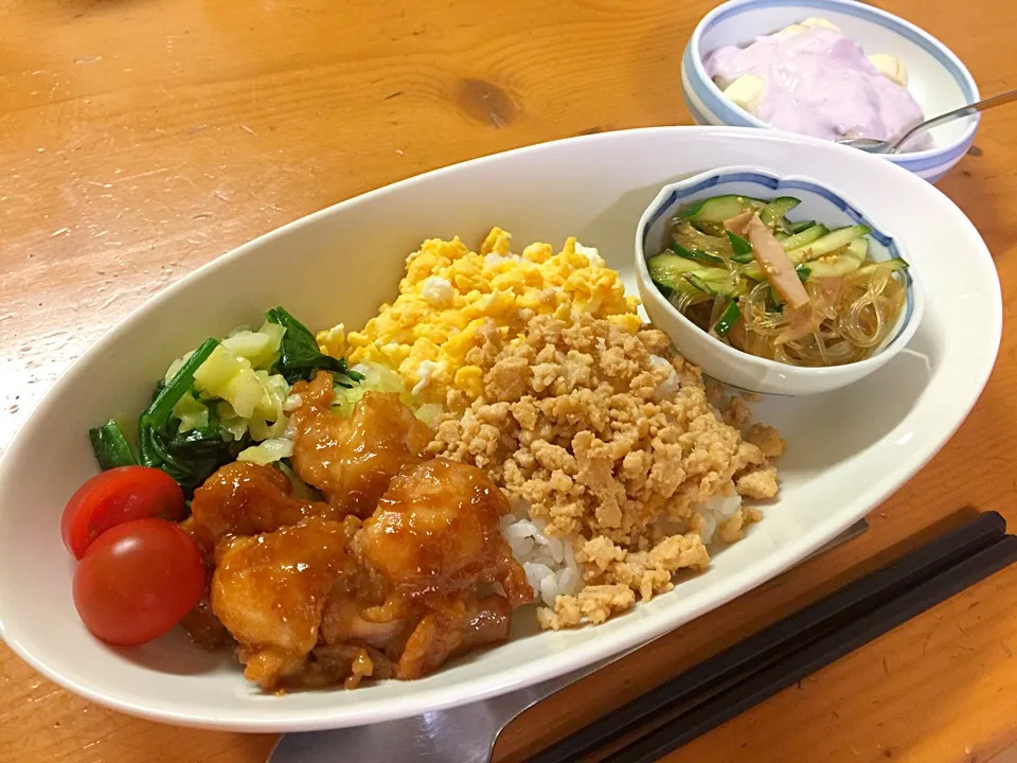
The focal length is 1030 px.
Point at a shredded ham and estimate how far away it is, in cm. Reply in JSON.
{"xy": [775, 264], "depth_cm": 31.7}
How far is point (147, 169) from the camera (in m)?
0.387
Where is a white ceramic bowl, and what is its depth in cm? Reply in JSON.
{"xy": [807, 210], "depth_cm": 33.9}
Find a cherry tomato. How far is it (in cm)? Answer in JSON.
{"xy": [138, 581], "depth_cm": 23.8}
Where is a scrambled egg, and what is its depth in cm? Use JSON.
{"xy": [477, 301], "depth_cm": 30.7}
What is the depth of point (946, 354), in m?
0.311
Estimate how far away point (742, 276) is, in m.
0.321
